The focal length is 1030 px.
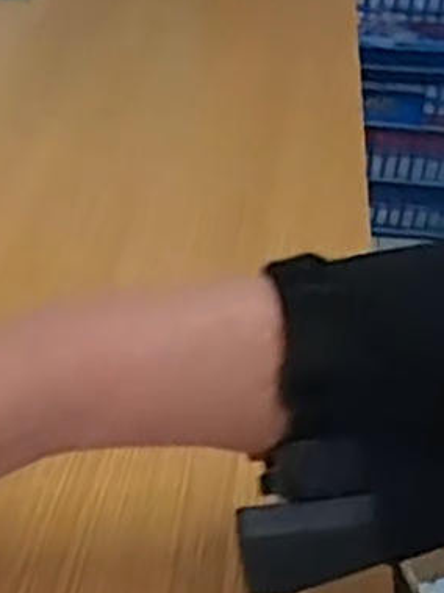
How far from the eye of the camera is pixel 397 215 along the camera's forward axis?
2.249 meters

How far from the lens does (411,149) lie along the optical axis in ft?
6.957

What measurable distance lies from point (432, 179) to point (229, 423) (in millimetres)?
1898

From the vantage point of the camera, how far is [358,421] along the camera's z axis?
328 mm

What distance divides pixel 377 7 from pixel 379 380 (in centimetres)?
166.0

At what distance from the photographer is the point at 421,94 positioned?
2.015 metres

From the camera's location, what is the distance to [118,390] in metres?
0.324

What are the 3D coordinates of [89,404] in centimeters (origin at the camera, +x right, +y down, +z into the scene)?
(-4.2, 3.5, 32.4)

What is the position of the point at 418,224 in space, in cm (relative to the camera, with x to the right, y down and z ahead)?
(42.0, -15.4, 227.2)

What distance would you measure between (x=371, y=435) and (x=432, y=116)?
1.807 meters

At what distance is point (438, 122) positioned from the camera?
206.4 centimetres

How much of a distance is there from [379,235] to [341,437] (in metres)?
1.930

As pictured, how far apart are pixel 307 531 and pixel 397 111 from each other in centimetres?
179.5

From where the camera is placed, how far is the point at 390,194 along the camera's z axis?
218.5 cm

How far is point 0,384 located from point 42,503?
117 mm

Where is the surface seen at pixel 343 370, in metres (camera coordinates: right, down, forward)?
(0.037, 0.023, 0.323)

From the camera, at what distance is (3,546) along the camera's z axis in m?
0.417

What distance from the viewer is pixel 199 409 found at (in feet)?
1.068
